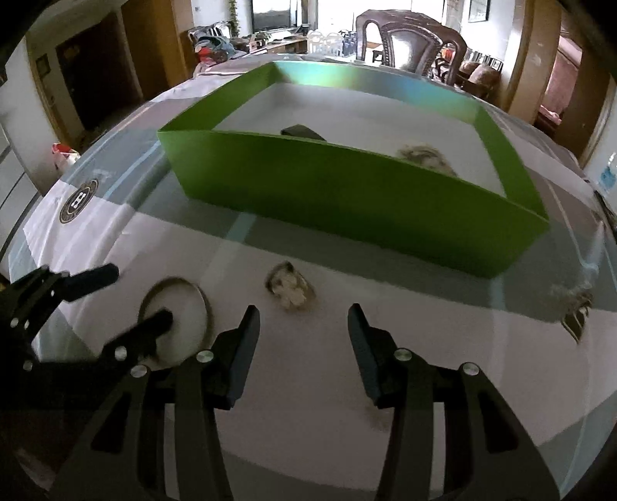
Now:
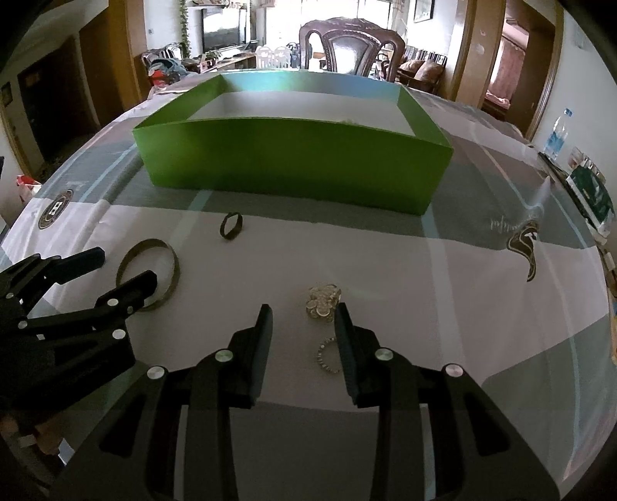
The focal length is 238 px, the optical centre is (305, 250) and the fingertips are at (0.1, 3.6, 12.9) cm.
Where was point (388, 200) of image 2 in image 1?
[462, 260]
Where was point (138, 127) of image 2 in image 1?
[164, 130]
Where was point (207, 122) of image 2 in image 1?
[244, 136]
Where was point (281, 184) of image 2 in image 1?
[339, 223]
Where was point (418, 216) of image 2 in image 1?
[489, 280]
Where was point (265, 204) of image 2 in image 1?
[320, 246]
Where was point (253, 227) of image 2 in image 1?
[308, 281]
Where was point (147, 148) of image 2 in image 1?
[175, 155]
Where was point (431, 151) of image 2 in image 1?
[524, 218]
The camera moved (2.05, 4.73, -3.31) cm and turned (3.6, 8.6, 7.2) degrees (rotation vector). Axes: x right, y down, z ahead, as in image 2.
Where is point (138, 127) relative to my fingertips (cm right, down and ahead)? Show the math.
Match in image 1: (164, 130)
Lens distortion: too large to triangulate
Estimated depth ≈ 16.0 cm
Right of the camera ≈ -15.7 cm
Down from the camera ≈ -11.6 cm
Offset = (right, down, depth) − fingertips = (-15.7, -11.6, 16.0) − (0.1, 3.6, 12.9) = (-15.8, -15.2, 3.1) cm
Between the fingers? no
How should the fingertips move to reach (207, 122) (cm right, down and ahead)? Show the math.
Match in image 1: (244, 136)
Lens distortion: too large to triangulate
Estimated depth ≈ 15.0 cm
Right of the camera ≈ -7.4 cm
Down from the camera ≈ -9.7 cm
Offset = (right, down, depth) − fingertips = (-7.4, -9.7, 15.0) − (0.1, 3.6, 12.9) = (-7.5, -13.3, 2.1) cm
Between the fingers? no
